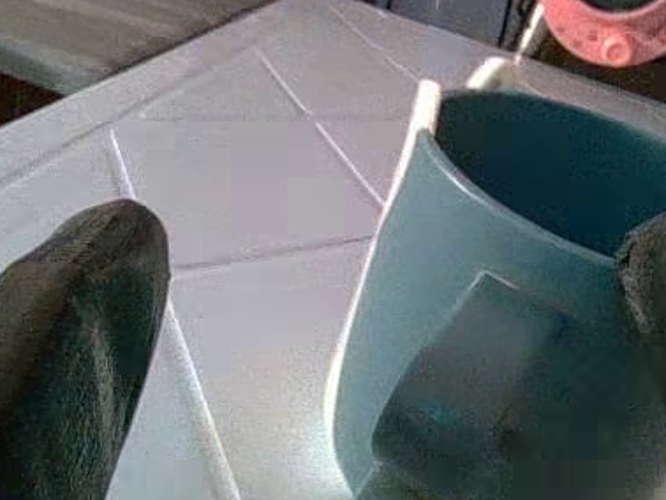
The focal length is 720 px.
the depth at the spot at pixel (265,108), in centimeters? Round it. 35 cm.
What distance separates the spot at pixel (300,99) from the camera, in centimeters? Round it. 38 cm.
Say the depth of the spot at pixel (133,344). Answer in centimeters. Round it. 9 cm.
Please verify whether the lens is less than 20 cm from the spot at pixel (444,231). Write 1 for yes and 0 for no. 1
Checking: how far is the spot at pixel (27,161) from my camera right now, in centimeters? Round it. 26 cm.
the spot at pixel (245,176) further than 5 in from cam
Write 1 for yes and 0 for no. 1
